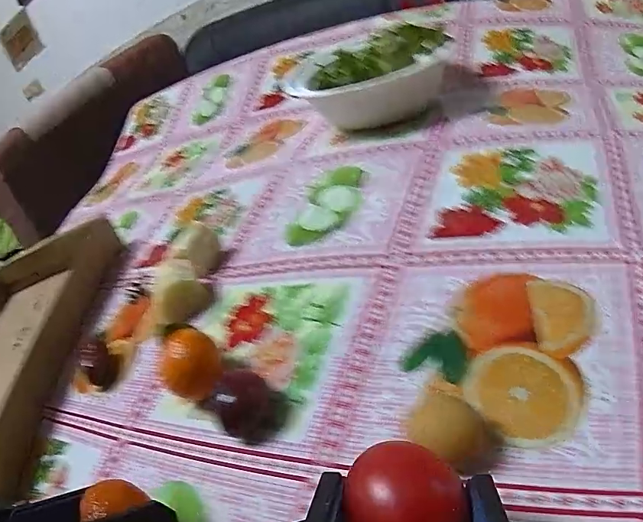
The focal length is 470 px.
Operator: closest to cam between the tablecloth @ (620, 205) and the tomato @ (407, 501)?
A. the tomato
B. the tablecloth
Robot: A
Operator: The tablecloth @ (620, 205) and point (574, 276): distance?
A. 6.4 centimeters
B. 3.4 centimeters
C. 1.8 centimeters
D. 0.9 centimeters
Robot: A
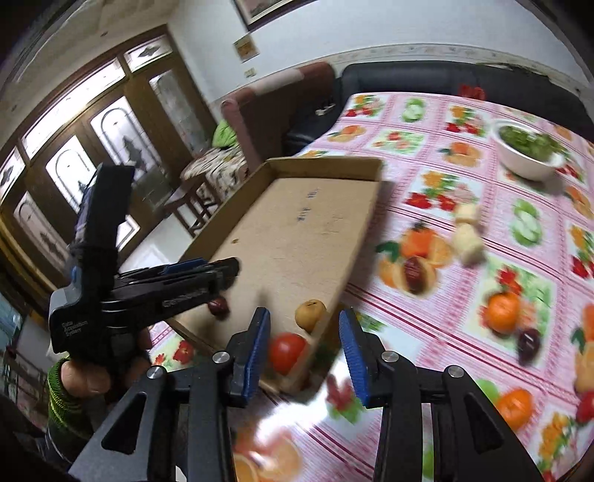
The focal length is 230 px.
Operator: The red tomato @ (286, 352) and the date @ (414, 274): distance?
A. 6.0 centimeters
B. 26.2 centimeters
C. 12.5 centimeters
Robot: C
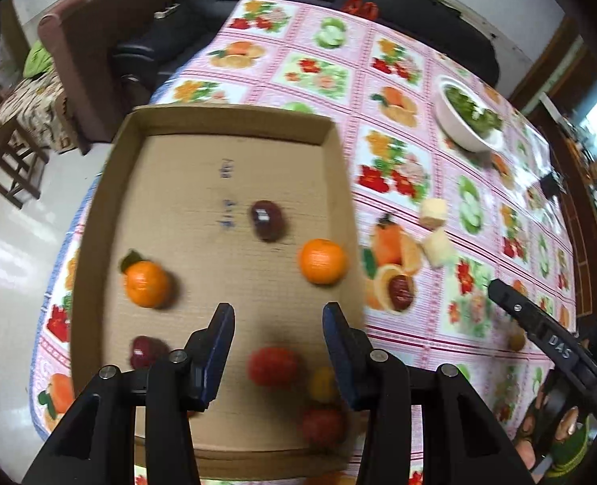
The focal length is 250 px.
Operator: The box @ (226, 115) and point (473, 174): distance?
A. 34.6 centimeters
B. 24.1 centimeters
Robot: A
